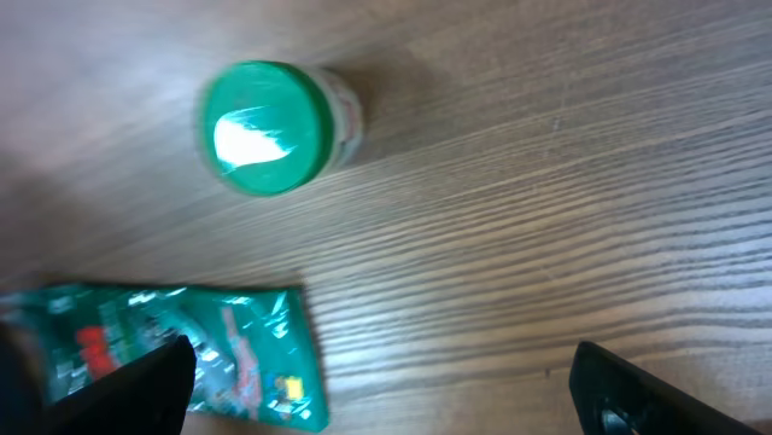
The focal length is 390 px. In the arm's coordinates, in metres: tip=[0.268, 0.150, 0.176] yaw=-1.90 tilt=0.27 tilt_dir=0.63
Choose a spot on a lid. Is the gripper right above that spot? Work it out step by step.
Lid: pixel (269, 131)
Where the gripper would land: (443, 196)
Gap right in the picture ≈ -0.080 m
Gap up in the picture ≈ 0.048 m
Picture right, in the arm's axes = (cos(yaw), sin(yaw)) = (cos(-1.90), sin(-1.90)) = (-0.323, -0.946)
Picture up, in the arm's axes = (-sin(yaw), cos(yaw)) = (0.946, -0.323)
Move = gap right × picture right + gap up × picture up = -0.080 × (-0.323, -0.946) + 0.048 × (0.946, -0.323) = (0.071, 0.060) m
Target = tip + move = (0.268, 0.150) + (0.071, 0.060) = (0.339, 0.210) m
Length of the move = √(0.071² + 0.060²) = 0.093 m
Lined up (within 0.02 m)? 0.093 ≥ 0.02, so no
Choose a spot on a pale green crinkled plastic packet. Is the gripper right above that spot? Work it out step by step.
Pale green crinkled plastic packet: pixel (100, 324)
Where the gripper would land: (443, 196)
Gap right in the picture ≈ -0.307 m
Gap up in the picture ≈ -0.135 m
Picture right, in the arm's axes = (cos(yaw), sin(yaw)) = (cos(-1.90), sin(-1.90)) = (-0.323, -0.946)
Picture up, in the arm's axes = (-sin(yaw), cos(yaw)) = (0.946, -0.323)
Move = gap right × picture right + gap up × picture up = -0.307 × (-0.323, -0.946) + (-0.135) × (0.946, -0.323) = (-0.029, 0.334) m
Target = tip + move = (0.268, 0.150) + (-0.029, 0.334) = (0.239, 0.484) m
Length of the move = √((-0.029)² + 0.334²) = 0.335 m
Lined up (within 0.02 m)? 0.335 ≥ 0.02, so no
